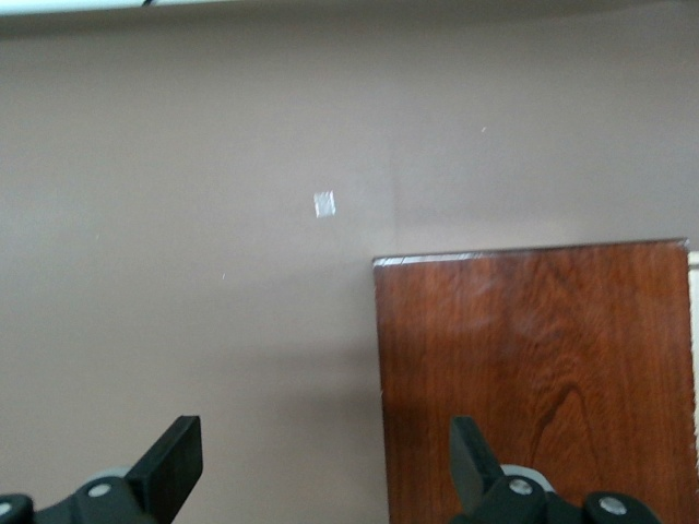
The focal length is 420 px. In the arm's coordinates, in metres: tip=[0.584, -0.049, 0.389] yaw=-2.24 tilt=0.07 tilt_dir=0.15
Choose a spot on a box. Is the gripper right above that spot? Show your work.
Box: pixel (535, 371)
Spot straight below the gripper: (361, 302)
Offset right in the picture ≈ 0.148 m
Offset up in the picture ≈ -0.034 m
Picture right, in the arm's axes = (cos(yaw), sin(yaw)) = (cos(-2.24), sin(-2.24)) = (-0.620, -0.784)
Picture up, in the arm's axes = (-sin(yaw), cos(yaw)) = (0.784, -0.620)
Move = offset right * picture right + offset up * picture up = 0.148 * (-0.620, -0.784) + (-0.034) * (0.784, -0.620) = (-0.118, -0.095) m
Target = tip + move = (0.584, -0.049) + (-0.118, -0.095) = (0.466, -0.144) m
Length of the move = sqrt((-0.118)^2 + (-0.095)^2) = 0.151 m
Lined up (within 0.02 m)? 0.151 >= 0.02, so no
